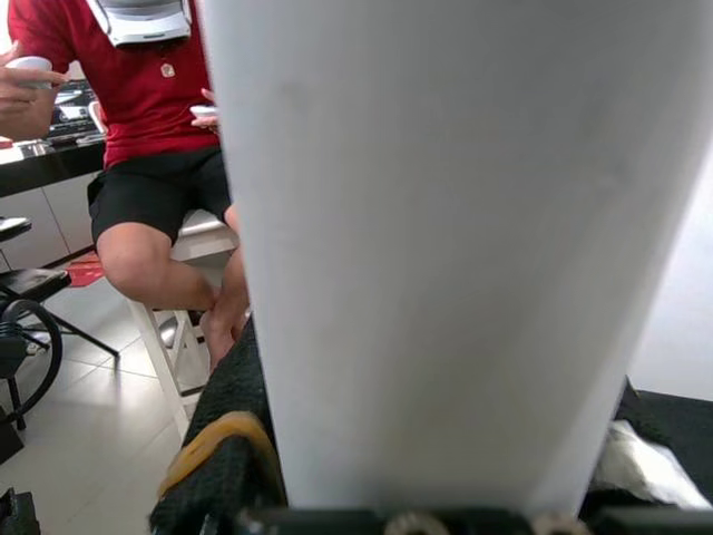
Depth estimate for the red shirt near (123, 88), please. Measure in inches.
37.3
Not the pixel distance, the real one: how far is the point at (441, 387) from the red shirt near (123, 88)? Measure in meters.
1.093
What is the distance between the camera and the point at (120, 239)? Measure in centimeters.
86.6
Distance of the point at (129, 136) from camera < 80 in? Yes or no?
Yes.
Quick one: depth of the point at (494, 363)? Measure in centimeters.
5.8
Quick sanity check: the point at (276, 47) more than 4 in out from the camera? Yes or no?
No.
